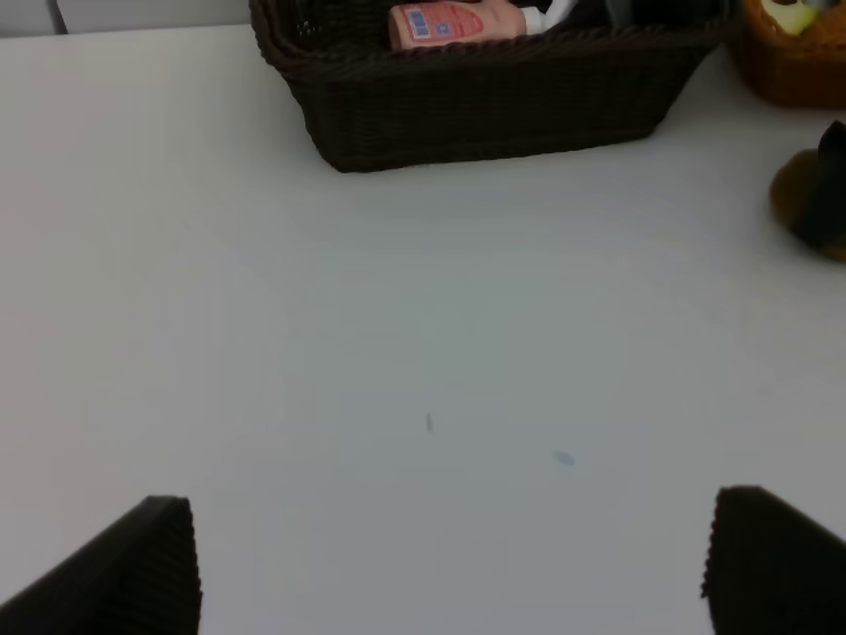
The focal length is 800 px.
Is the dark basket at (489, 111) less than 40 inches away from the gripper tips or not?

yep

